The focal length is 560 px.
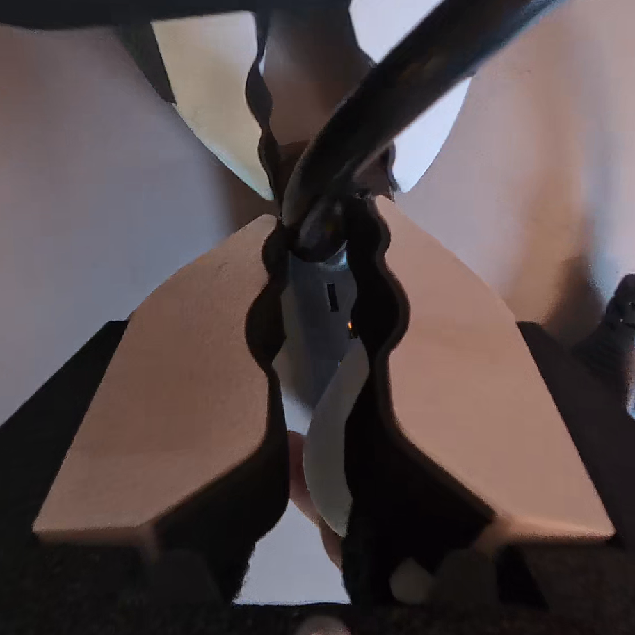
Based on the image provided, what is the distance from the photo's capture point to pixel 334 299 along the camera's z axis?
19.4cm

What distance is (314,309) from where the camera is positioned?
0.678 feet

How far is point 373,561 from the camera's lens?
0.329ft

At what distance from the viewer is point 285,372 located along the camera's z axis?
233mm

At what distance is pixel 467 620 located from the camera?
0.179 ft

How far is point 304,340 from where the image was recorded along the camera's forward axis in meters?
0.218

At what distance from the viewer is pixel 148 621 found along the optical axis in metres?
0.055

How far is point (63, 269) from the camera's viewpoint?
23.6 centimetres

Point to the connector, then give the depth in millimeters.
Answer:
(313,229), 110 millimeters
